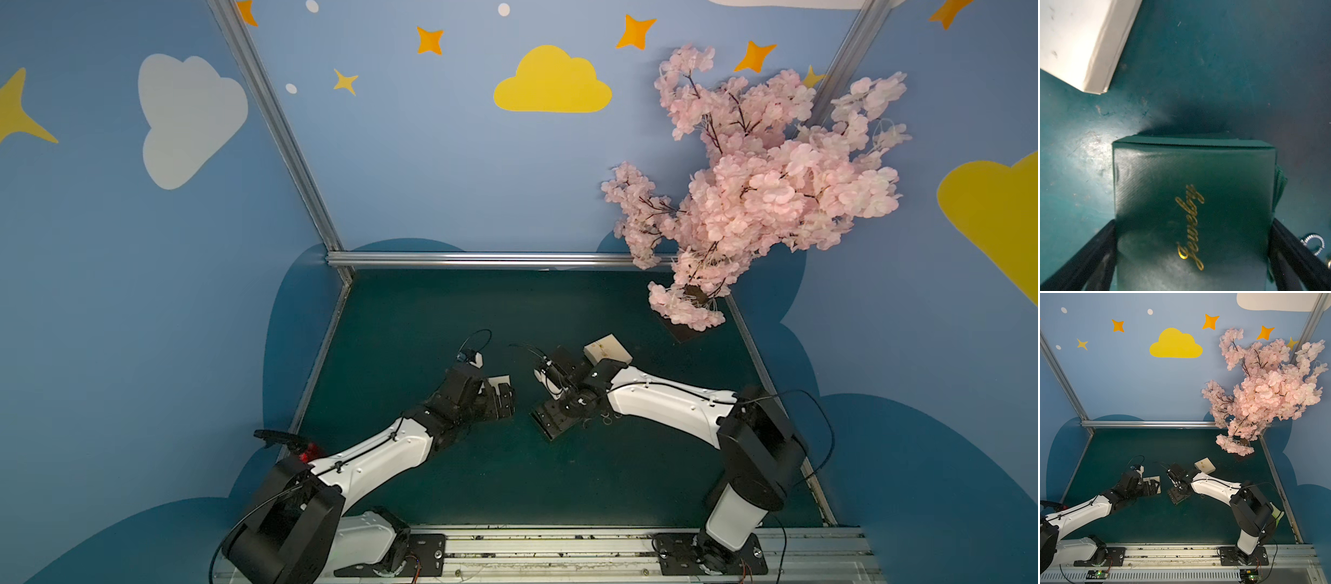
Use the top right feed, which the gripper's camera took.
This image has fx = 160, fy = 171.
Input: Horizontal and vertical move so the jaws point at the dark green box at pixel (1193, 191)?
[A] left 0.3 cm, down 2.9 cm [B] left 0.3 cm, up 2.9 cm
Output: B
